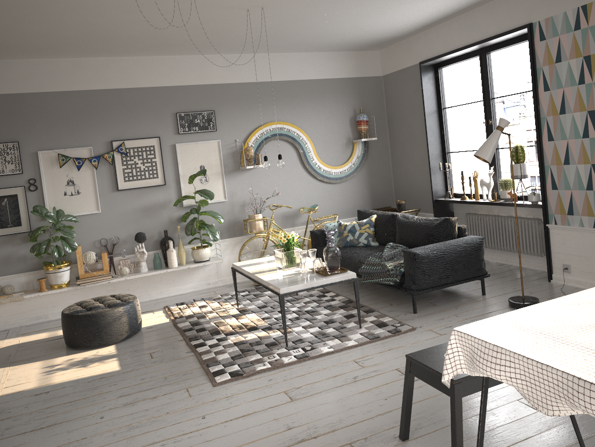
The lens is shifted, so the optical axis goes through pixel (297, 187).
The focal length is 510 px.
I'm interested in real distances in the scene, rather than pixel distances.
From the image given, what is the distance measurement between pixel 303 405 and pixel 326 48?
16.7 ft

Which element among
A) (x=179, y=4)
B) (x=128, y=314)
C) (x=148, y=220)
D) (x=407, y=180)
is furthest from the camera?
(x=407, y=180)

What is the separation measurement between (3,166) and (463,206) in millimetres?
5621

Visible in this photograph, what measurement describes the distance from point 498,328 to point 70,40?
4.95 meters

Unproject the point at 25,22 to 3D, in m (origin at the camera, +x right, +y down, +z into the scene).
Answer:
(-2.41, -1.46, 4.56)

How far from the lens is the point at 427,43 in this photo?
6646mm

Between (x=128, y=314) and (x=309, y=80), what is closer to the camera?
(x=128, y=314)

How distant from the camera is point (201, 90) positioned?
6633mm

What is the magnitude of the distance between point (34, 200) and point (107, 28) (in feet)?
7.34

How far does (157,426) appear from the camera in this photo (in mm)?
3179

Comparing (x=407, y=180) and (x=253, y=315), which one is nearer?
(x=253, y=315)

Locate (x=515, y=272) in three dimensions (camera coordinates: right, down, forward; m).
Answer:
(2.46, 0.94, 5.81)

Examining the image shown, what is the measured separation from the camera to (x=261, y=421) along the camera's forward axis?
310cm

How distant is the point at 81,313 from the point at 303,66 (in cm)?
428

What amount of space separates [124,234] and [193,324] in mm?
1792

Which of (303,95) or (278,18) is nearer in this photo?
(278,18)

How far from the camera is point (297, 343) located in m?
4.28

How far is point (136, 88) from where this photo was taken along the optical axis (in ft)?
20.7

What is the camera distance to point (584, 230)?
4.86 metres

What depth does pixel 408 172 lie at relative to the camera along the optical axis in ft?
24.2

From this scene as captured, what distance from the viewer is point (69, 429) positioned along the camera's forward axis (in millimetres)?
3254

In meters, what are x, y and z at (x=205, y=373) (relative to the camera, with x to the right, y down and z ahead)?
(-0.70, 1.41, 3.91)

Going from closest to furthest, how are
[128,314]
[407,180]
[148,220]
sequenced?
[128,314] → [148,220] → [407,180]
